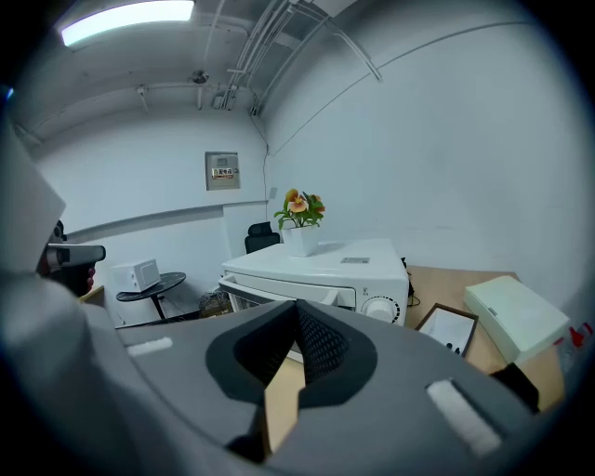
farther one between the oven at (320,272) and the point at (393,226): point at (393,226)
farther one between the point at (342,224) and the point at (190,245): point at (190,245)
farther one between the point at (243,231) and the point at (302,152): point at (243,231)
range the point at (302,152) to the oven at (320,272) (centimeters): 147
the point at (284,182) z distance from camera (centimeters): 175
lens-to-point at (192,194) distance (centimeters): 146
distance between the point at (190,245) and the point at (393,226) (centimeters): 212
